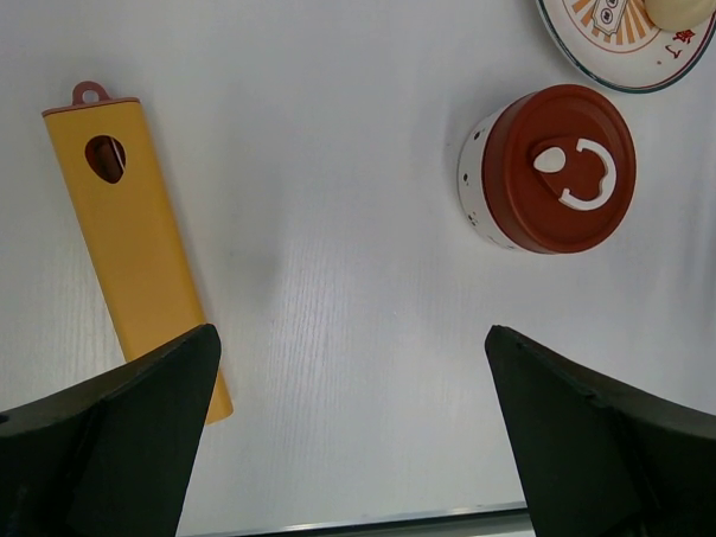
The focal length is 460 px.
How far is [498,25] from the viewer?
35.9 centimetres

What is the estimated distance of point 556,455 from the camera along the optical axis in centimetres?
10.0

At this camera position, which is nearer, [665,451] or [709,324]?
[665,451]

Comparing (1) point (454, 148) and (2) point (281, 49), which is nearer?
(2) point (281, 49)

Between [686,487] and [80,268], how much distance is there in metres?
0.31

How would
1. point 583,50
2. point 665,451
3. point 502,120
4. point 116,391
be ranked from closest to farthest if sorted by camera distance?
point 665,451 < point 116,391 < point 502,120 < point 583,50

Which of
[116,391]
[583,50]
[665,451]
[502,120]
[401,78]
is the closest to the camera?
[665,451]

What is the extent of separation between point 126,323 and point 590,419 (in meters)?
0.26

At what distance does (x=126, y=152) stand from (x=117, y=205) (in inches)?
1.22

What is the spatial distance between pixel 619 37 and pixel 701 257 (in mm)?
222

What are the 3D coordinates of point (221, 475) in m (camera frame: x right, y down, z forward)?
(-0.095, 0.145, 0.318)

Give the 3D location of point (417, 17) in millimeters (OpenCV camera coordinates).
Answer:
(44, -183, 339)

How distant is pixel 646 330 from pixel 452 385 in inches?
8.14

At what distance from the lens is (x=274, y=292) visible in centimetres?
32.1

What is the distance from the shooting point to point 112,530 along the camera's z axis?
0.08 metres

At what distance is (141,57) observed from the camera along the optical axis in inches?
11.29

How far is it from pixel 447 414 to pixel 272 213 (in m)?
0.21

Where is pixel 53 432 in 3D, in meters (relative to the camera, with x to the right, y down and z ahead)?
(-0.046, 0.025, 0.069)

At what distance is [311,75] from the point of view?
319 millimetres

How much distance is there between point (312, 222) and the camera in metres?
0.33

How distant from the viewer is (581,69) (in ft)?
1.17

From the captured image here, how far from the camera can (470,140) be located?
0.35 m
